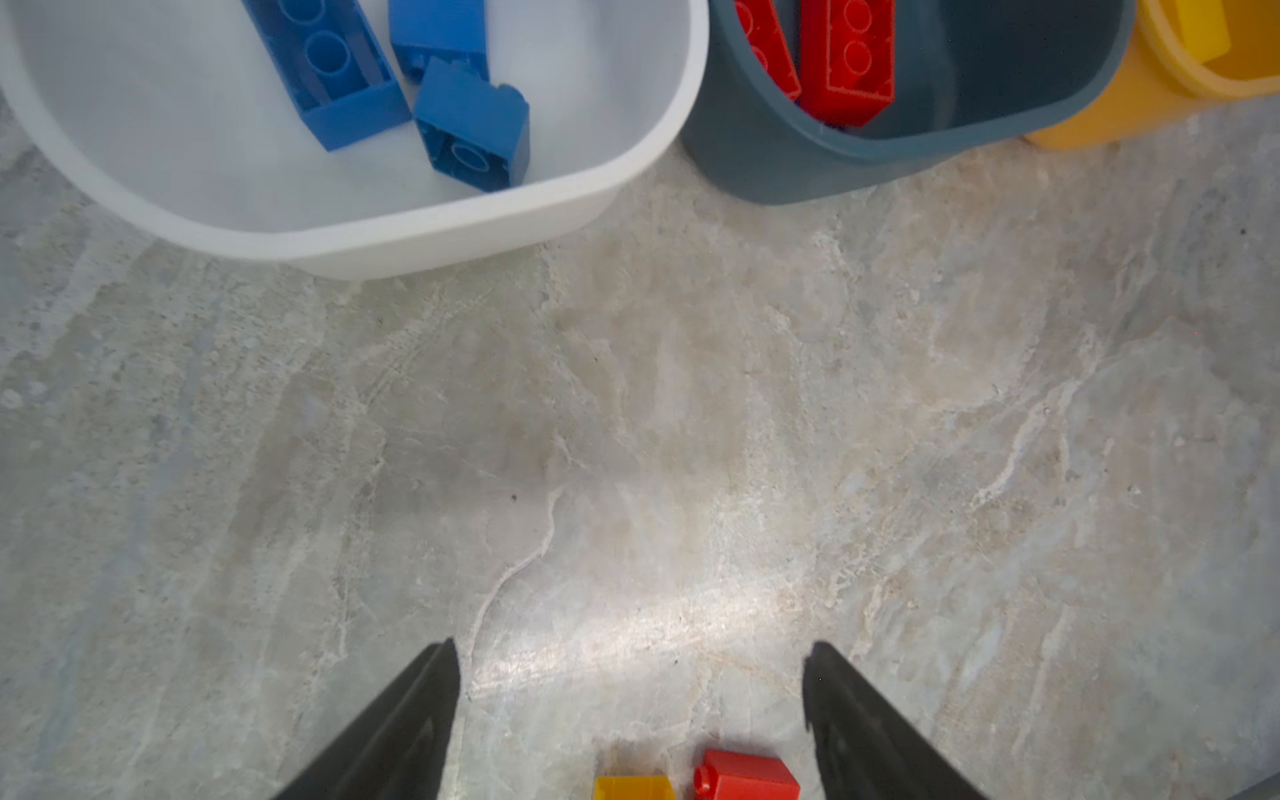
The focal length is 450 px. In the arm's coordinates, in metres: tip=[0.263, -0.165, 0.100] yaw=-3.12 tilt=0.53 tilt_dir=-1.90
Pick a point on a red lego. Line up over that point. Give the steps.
Red lego: pixel (731, 771)
Spot straight below the gripper: (581, 551)
Error right in the image ≈ 0.061 m
Error up in the image ≈ -0.086 m
Image right, in the arm's axes = (cos(yaw), sin(yaw)) = (cos(-3.12), sin(-3.12)) = (-1.000, -0.022)
Image up, in the arm's axes = (-sin(yaw), cos(yaw)) = (0.022, -1.000)
Move = error right · image right + error up · image up = 0.061 · (-1.000, -0.022) + (-0.086) · (0.022, -1.000) = (-0.063, 0.085) m
New position = tip + move = (0.263, -0.165) + (-0.063, 0.085) = (0.200, -0.080) m
Distance to move = √((-0.063)² + 0.085²) = 0.106 m
Lined up before moving (within 0.02 m)? 0.106 ≥ 0.02, so no
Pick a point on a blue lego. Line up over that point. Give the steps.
Blue lego: pixel (317, 37)
Spot straight below the gripper: (581, 551)
Error right in the image ≈ -0.086 m
Error up in the image ≈ 0.163 m
Image right, in the arm's axes = (cos(yaw), sin(yaw)) = (cos(-3.12), sin(-3.12)) = (-1.000, -0.022)
Image up, in the arm's axes = (-sin(yaw), cos(yaw)) = (0.022, -1.000)
Move = error right · image right + error up · image up = -0.086 · (-1.000, -0.022) + 0.163 · (0.022, -1.000) = (0.090, -0.161) m
New position = tip + move = (0.263, -0.165) + (0.090, -0.161) = (0.353, -0.326) m
Distance to move = √(0.090² + (-0.161)²) = 0.184 m
Lined up before moving (within 0.02 m)? 0.184 ≥ 0.02, so no
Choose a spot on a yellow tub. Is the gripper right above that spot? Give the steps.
Yellow tub: pixel (1162, 87)
Spot straight below the gripper: (581, 551)
Error right in the image ≈ 0.223 m
Error up in the image ≈ 0.170 m
Image right, in the arm's axes = (cos(yaw), sin(yaw)) = (cos(-3.12), sin(-3.12)) = (-1.000, -0.022)
Image up, in the arm's axes = (-sin(yaw), cos(yaw)) = (0.022, -1.000)
Move = error right · image right + error up · image up = 0.223 · (-1.000, -0.022) + 0.170 · (0.022, -1.000) = (-0.219, -0.175) m
New position = tip + move = (0.263, -0.165) + (-0.219, -0.175) = (0.044, -0.340) m
Distance to move = √((-0.219)² + (-0.175)²) = 0.280 m
Lined up (within 0.02 m)? 0.280 ≥ 0.02, so no
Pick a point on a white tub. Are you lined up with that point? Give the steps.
White tub: pixel (144, 93)
Spot straight below the gripper: (581, 551)
Error right in the image ≈ -0.127 m
Error up in the image ≈ 0.137 m
Image right, in the arm's axes = (cos(yaw), sin(yaw)) = (cos(-3.12), sin(-3.12)) = (-1.000, -0.022)
Image up, in the arm's axes = (-sin(yaw), cos(yaw)) = (0.022, -1.000)
Move = error right · image right + error up · image up = -0.127 · (-1.000, -0.022) + 0.137 · (0.022, -1.000) = (0.130, -0.134) m
New position = tip + move = (0.263, -0.165) + (0.130, -0.134) = (0.393, -0.299) m
Distance to move = √(0.130² + (-0.134)²) = 0.187 m
Lined up (within 0.02 m)? 0.187 ≥ 0.02, so no
